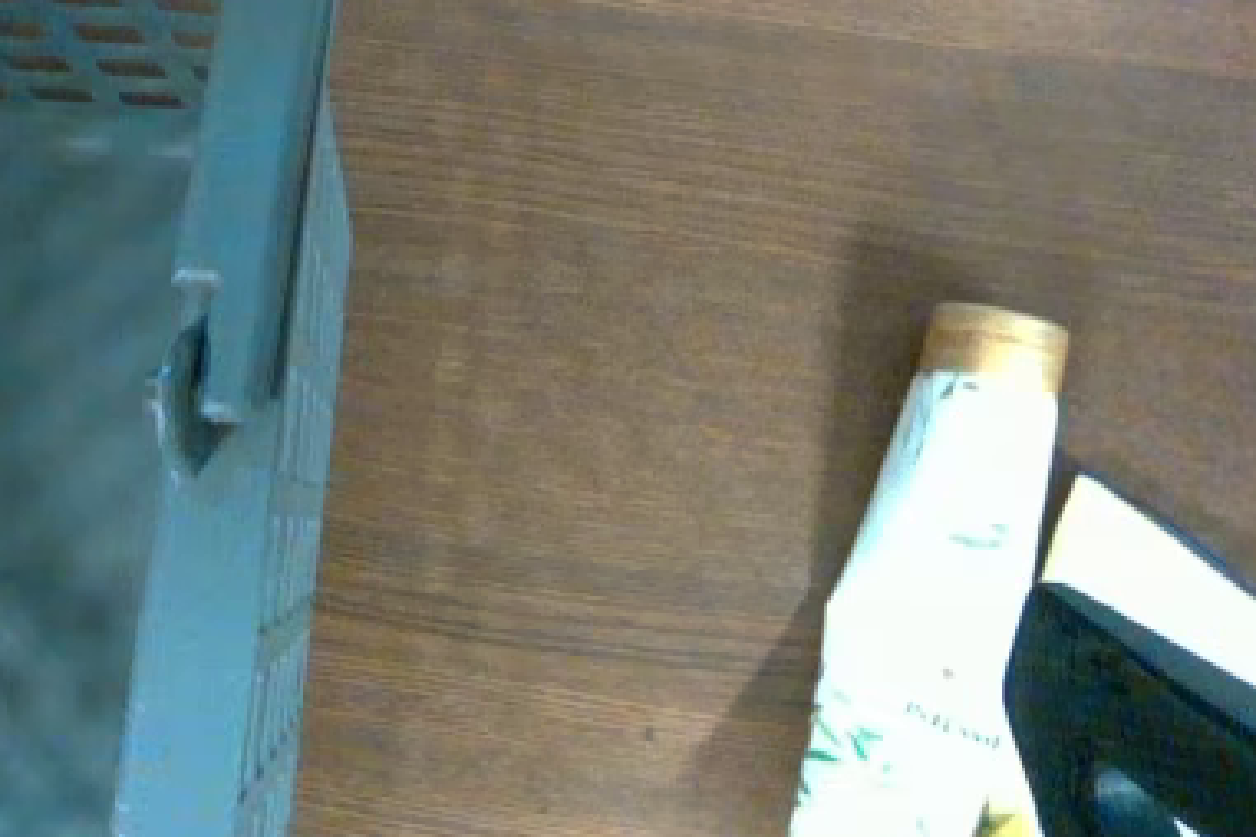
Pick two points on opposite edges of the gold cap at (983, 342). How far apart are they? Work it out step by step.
True size ≈ 4.9 cm
Opposite edges: (928, 333), (1067, 358)
Size in pixels = √((1067 − 928)² + (358 − 333)²) = 141 px
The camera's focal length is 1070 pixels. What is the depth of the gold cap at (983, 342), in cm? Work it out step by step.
Distance = focal length × true size / size in pixels = 1070 × 4.9 / 141 = 37.2 cm
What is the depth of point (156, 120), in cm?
41.9
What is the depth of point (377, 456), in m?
0.429
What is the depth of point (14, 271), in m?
0.410
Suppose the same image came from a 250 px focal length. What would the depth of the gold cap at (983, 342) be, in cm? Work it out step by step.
Distance = focal length × true size / size in pixels = 250 × 4.9 / 141 = 8.7 cm
